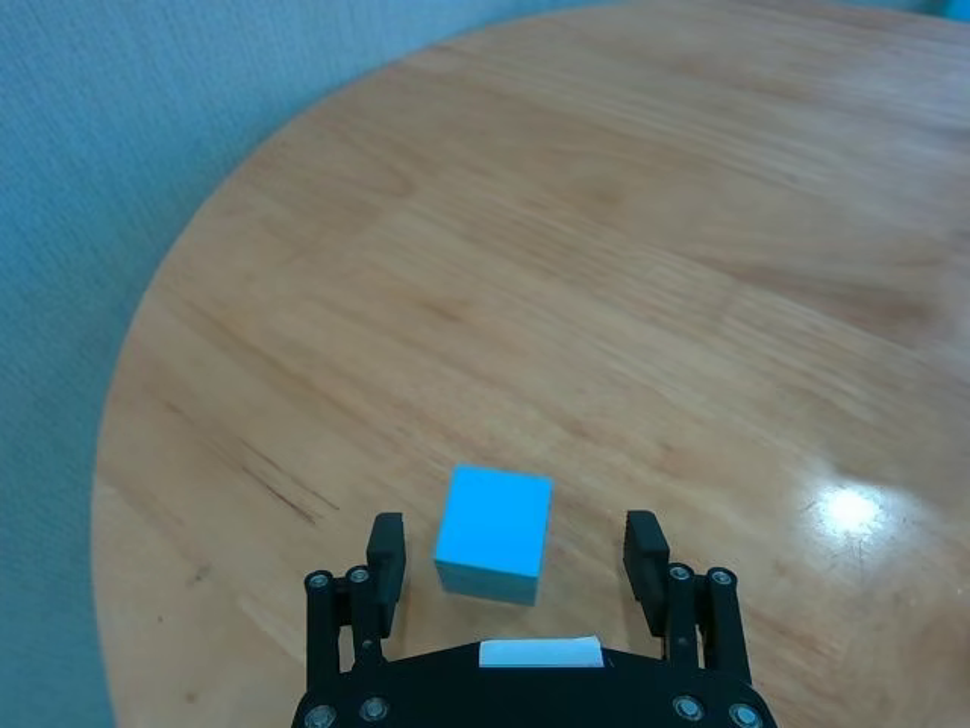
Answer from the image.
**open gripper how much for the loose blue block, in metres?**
about 0.030 m

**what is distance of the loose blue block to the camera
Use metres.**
about 0.169 m

